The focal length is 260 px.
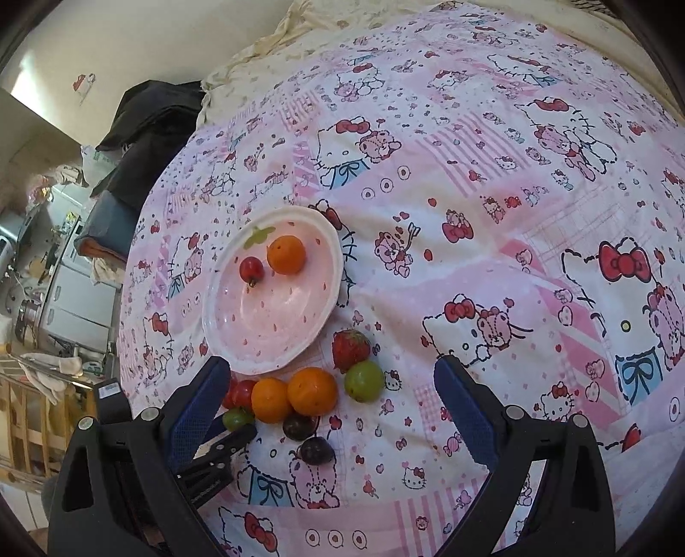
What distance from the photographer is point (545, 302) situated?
0.131 m

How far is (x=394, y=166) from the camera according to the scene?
9.96 inches

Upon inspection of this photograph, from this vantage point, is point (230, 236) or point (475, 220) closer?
point (475, 220)

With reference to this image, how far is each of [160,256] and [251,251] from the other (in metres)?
0.243

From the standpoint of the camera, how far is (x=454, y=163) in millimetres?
212

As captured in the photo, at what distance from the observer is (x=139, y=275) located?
17.08 inches

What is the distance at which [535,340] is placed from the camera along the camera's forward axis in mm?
130

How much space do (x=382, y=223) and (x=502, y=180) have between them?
12.1cm

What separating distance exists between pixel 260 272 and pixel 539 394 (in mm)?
300

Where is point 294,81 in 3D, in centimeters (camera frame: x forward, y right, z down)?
(52.3, -9.5, -51.9)

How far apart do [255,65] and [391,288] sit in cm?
122.8

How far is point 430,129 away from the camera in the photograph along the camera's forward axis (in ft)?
0.799

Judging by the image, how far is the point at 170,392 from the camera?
298mm

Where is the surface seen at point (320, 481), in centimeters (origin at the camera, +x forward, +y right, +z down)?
(17.2, -0.9, 16.1)

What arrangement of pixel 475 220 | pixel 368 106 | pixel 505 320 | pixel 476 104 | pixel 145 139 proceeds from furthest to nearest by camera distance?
pixel 145 139
pixel 368 106
pixel 476 104
pixel 475 220
pixel 505 320

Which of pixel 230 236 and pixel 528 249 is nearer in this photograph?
pixel 528 249

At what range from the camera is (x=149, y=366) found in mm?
364
